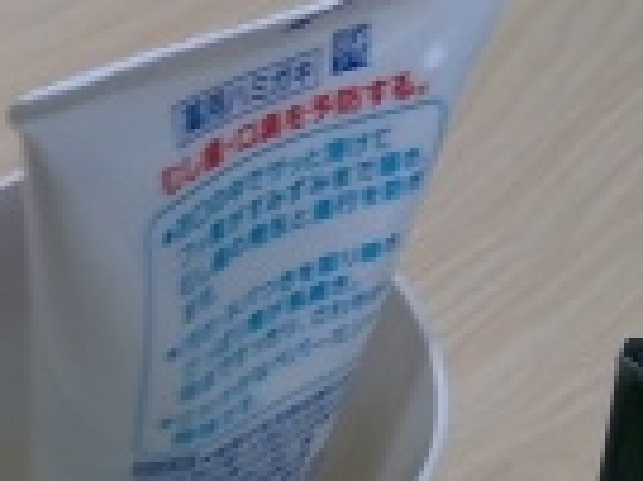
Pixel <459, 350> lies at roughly 29 centimetres from the camera.
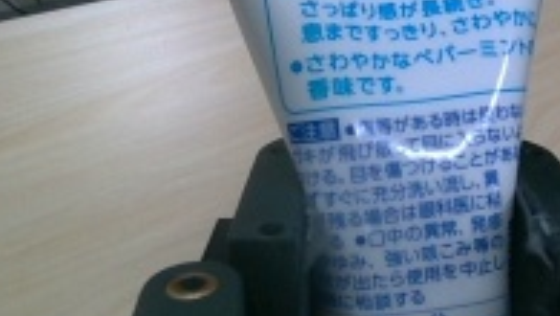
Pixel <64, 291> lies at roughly 29 centimetres from the camera.
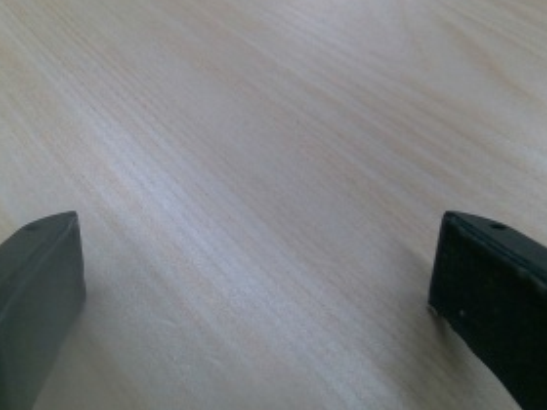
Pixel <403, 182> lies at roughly 14 centimetres from the camera.
